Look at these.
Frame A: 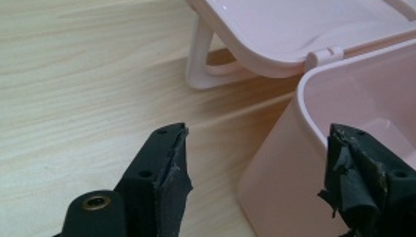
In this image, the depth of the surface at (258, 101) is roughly 30.5 cm.
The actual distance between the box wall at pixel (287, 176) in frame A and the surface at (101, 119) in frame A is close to 16.2 cm.
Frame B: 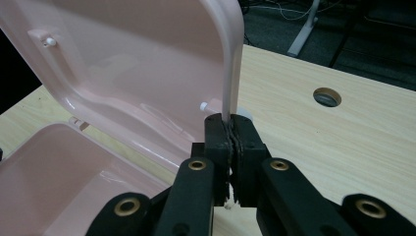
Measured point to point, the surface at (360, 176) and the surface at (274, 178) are 32.2 cm apart.
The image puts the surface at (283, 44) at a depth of 149.8 cm.
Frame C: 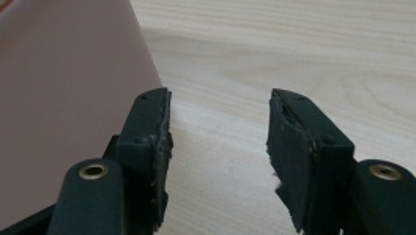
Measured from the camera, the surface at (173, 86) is 24.4 cm away.
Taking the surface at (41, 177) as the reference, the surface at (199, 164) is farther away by 6.7 cm.
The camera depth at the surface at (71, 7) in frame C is 12.6 cm.
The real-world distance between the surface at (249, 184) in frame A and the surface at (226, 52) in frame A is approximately 16.4 cm.
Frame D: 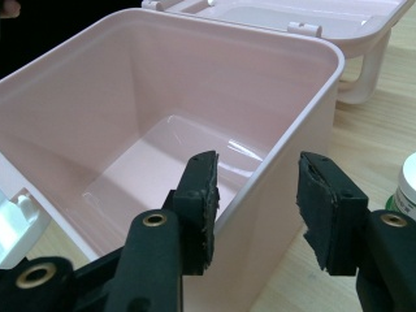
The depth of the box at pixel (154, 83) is 30.8 cm.
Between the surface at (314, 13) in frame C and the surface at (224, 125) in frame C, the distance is 12.0 cm.
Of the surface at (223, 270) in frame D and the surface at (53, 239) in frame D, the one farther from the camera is the surface at (53, 239) in frame D.
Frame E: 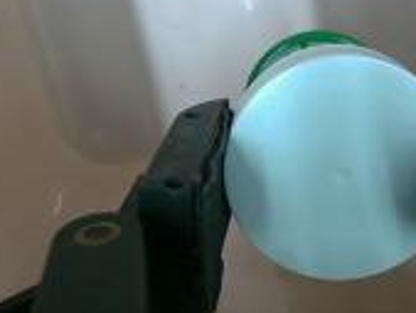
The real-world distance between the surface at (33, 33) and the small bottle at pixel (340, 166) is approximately 13.2 cm.
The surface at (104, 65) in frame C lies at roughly 15.3 cm from the camera.
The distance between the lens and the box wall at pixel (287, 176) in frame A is 17.1 cm.
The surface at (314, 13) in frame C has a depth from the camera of 26.3 cm.
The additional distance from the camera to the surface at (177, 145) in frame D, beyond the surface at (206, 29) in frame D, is 10.3 cm.
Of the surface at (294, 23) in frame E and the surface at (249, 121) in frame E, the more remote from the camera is the surface at (294, 23) in frame E.
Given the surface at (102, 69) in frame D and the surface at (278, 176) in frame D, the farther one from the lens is the surface at (102, 69) in frame D.
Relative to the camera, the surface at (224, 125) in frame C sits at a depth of 21.7 cm.
